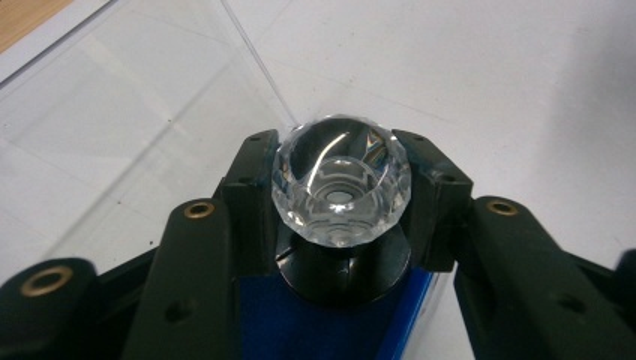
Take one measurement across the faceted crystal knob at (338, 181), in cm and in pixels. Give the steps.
Actual size ≈ 3.6 cm
Edges: (273, 181), (410, 181)
Size in the image = 410 − 273 = 137 px
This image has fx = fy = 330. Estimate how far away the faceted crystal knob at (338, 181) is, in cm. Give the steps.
Distance = focal length × actual size ÷ size in the image = 330 × 3.6 ÷ 137 = 8.7 cm
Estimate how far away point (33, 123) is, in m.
0.191
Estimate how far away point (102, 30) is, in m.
0.229
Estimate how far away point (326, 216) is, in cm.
8.1
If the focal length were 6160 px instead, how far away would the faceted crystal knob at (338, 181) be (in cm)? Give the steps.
Distance = focal length × actual size ÷ size in the image = 6160 × 3.6 ÷ 137 = 161.9 cm
